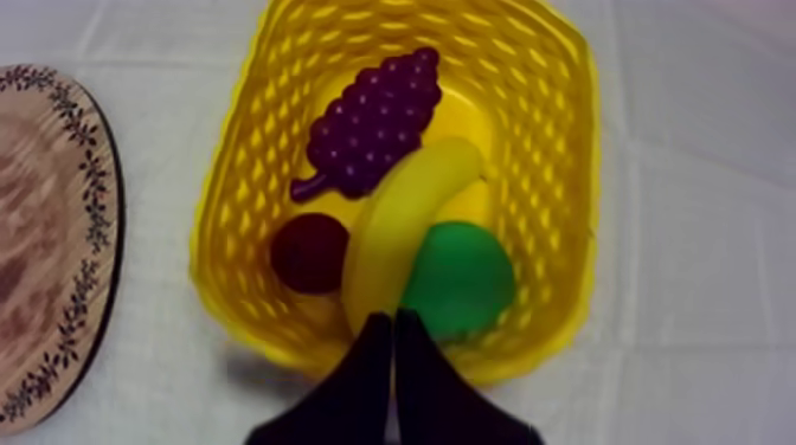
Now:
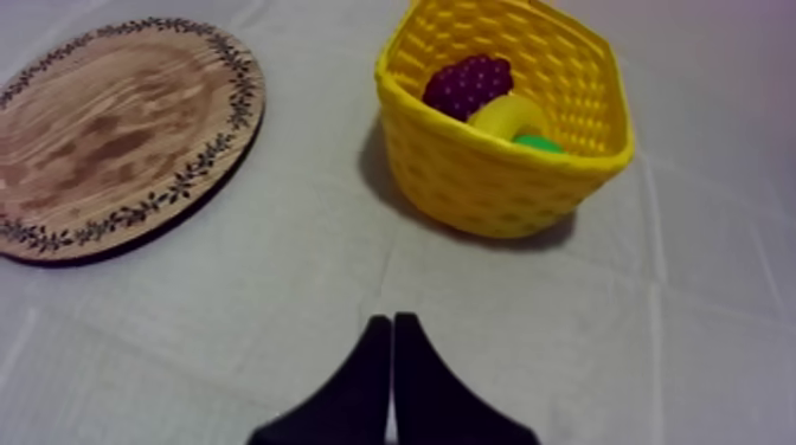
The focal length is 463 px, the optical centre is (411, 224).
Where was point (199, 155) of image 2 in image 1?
[72, 297]
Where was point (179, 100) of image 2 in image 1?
[38, 204]
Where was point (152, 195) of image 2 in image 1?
[47, 357]
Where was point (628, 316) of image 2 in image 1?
[573, 408]
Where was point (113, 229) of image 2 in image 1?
[29, 402]
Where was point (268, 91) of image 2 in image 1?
[123, 168]
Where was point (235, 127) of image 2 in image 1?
[95, 248]
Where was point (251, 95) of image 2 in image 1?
[103, 188]
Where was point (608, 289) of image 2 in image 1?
[552, 380]
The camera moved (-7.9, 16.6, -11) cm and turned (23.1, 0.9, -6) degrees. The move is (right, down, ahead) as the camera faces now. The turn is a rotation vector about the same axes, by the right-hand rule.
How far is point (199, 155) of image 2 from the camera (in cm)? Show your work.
Match in image 1: (72, 297)
Lens distortion: too large to triangulate
Depth by eye ~ 31.5 cm
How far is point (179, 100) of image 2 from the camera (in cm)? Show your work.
Match in image 1: (38, 204)
Lens distortion: too large to triangulate
Depth by eye ~ 35.3 cm
